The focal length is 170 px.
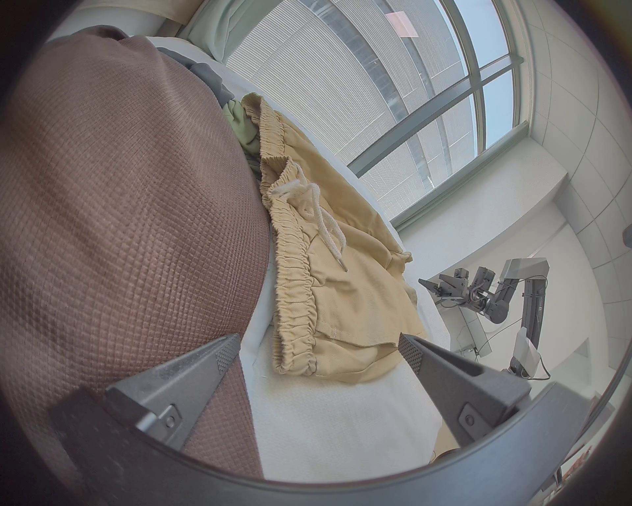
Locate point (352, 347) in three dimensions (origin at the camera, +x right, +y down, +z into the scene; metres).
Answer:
(0.030, 0.076, 0.125)

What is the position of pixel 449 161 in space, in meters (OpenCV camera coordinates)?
(1.584, -1.083, 1.531)

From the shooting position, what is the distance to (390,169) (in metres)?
1.512

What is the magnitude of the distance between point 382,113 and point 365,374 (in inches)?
65.54

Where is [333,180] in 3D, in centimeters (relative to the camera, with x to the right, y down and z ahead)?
(2.3, -9.3, 20.6)

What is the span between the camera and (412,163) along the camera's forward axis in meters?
1.491

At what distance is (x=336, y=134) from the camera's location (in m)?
1.194

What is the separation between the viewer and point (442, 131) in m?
1.210

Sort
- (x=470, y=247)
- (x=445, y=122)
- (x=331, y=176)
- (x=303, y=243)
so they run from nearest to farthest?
(x=303, y=243) < (x=331, y=176) < (x=445, y=122) < (x=470, y=247)

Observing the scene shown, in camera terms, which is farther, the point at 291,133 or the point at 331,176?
the point at 331,176

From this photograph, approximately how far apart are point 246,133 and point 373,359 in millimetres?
267

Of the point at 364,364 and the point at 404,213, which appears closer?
the point at 364,364

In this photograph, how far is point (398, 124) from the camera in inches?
46.30

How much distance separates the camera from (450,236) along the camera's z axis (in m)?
1.705

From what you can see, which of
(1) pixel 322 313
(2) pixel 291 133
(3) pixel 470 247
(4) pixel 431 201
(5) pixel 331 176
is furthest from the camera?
(4) pixel 431 201

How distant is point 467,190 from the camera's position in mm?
1580

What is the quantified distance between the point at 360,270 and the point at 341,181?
0.400 feet

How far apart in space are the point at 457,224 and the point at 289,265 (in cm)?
232.8

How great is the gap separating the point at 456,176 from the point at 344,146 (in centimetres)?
146.4

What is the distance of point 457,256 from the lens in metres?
1.630

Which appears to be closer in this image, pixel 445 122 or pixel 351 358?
pixel 351 358

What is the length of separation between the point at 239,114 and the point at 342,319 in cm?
24.0

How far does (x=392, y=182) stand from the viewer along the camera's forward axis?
64.91 inches
